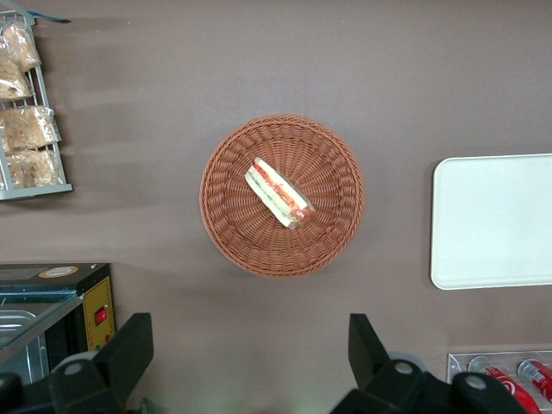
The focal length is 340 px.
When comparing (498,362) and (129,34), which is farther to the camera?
(498,362)

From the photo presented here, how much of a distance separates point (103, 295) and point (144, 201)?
18.6 centimetres

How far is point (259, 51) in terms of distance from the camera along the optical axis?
58.2cm

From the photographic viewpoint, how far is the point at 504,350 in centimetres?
67.9

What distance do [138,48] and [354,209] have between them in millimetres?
465

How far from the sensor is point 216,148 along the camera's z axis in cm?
56.7

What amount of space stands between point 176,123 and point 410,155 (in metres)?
0.43

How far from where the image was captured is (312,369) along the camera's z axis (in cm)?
67.5

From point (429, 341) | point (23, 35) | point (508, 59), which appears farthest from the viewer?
point (429, 341)

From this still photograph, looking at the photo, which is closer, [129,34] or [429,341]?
[129,34]

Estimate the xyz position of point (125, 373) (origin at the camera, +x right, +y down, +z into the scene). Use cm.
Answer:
(-5.4, 5.7, 11.8)

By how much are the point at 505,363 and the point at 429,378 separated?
0.76 m

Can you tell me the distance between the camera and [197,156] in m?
0.61

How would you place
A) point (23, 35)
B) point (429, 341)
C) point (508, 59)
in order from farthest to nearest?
point (429, 341) → point (508, 59) → point (23, 35)

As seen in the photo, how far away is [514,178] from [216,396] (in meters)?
0.72

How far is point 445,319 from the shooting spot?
2.189ft

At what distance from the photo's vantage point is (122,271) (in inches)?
25.16

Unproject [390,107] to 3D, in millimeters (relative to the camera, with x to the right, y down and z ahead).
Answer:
(201, -188, 600)

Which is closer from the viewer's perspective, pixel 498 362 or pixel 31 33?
pixel 31 33

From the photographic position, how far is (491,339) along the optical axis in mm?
675

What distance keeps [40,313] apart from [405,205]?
622 mm

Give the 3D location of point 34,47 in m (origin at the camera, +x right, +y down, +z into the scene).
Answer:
(-0.399, -0.269, 0.546)

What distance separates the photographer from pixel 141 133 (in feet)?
1.97
